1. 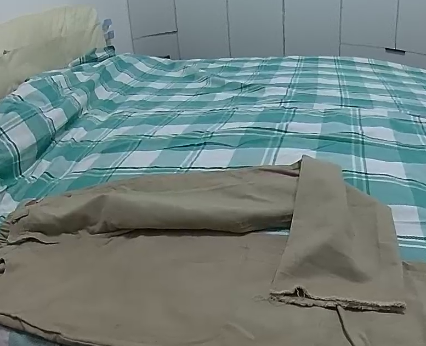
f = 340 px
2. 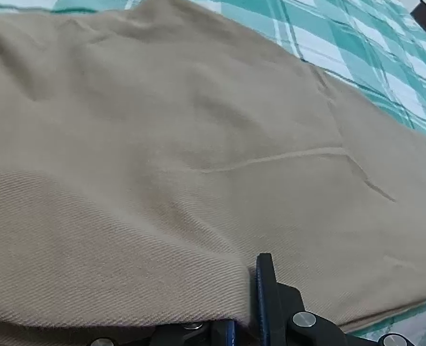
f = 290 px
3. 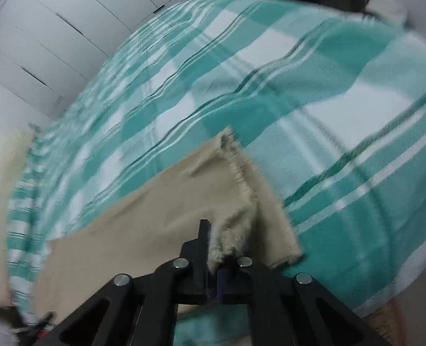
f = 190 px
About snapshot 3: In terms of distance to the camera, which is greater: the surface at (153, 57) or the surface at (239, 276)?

the surface at (153, 57)

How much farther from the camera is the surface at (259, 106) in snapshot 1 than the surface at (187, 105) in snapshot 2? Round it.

31 inches

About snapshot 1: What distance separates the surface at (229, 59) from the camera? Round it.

69 inches

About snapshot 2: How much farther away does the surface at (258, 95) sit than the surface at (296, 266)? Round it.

3 inches

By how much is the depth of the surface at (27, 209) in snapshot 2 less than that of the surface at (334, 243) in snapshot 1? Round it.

11 inches

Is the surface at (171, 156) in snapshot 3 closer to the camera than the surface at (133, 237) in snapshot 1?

yes

